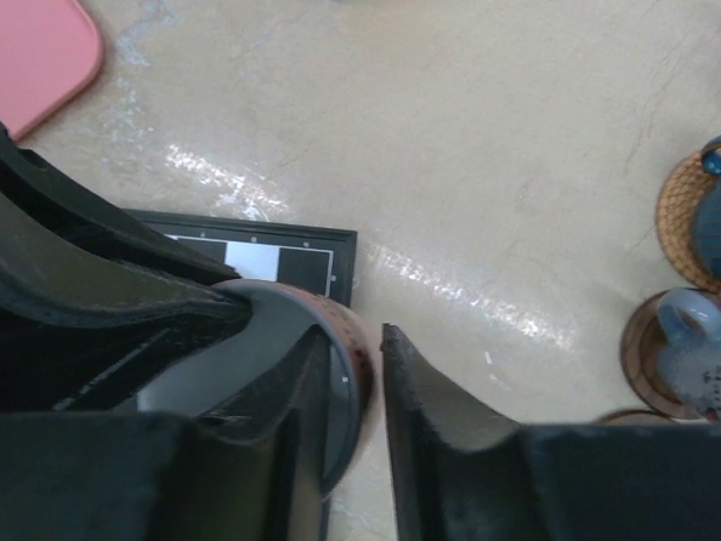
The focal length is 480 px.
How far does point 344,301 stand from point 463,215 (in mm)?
105

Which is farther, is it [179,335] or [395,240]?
[395,240]

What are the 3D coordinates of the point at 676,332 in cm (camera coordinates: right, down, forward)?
(19.9, 3.9, 29.7)

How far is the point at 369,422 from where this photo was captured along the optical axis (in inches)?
5.21

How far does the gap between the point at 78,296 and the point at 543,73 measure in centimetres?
35.3

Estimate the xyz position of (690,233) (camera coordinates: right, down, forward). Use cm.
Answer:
(22.7, -2.5, 32.5)

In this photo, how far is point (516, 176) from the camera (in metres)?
0.340

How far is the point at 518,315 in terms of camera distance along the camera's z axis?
335 millimetres

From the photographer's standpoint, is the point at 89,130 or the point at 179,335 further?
the point at 89,130

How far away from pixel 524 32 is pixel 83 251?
1.157 feet

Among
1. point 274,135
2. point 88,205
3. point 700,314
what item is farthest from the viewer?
point 274,135

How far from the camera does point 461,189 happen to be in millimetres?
341

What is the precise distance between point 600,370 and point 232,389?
10.66 inches

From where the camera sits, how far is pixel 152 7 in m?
0.355

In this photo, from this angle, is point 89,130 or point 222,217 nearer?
point 222,217

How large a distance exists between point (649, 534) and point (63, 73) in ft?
1.413

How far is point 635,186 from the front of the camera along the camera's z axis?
0.337 metres

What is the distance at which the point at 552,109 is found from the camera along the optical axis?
34.1cm

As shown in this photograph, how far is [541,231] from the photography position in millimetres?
338

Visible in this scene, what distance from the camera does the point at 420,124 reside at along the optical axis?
0.344 meters

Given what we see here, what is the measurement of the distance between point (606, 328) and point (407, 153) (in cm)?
18.7

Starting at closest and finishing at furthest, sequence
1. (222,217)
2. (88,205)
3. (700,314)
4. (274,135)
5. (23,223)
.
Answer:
(23,223) < (88,205) < (700,314) < (222,217) < (274,135)

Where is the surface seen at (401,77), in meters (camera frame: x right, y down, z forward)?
(0.029, -0.140, 0.346)
